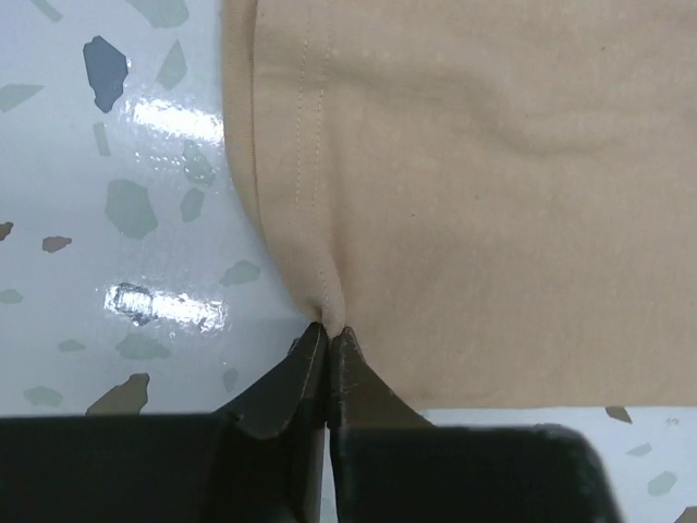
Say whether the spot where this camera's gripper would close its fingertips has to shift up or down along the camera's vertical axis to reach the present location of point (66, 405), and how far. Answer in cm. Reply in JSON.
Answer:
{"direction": "down", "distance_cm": 2.3}

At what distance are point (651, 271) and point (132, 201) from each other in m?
0.19

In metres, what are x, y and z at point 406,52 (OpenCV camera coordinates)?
(0.017, -0.070, 0.138)

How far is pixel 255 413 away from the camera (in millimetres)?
75

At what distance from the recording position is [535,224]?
156 millimetres

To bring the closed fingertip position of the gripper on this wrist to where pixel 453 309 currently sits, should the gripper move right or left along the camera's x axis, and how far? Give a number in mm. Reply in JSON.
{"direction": "right", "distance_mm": 44}

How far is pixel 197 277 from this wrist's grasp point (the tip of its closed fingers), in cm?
5.0

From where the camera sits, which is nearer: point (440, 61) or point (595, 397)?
point (440, 61)

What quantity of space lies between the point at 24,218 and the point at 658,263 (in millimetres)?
227

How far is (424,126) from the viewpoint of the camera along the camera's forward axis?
146 mm

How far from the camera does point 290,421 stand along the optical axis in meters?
0.07

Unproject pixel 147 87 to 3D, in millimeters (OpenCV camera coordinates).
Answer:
(-66, -56, 133)

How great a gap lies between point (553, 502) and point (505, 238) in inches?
5.31

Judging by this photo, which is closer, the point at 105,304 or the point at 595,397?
the point at 105,304

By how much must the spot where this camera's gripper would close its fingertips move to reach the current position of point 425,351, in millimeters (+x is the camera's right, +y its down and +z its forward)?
(34, 7, 8)

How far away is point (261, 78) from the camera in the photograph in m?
0.14

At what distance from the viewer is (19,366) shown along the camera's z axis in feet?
0.45

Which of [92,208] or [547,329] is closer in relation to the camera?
[92,208]

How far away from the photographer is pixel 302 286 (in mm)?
145

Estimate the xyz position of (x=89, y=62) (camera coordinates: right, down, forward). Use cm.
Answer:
(-8.2, -6.2, 12.9)

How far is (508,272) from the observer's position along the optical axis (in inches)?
6.20

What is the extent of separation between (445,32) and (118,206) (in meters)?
0.12

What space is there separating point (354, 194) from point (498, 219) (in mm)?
53

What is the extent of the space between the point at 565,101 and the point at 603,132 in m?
0.02

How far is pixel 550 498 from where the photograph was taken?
30 mm
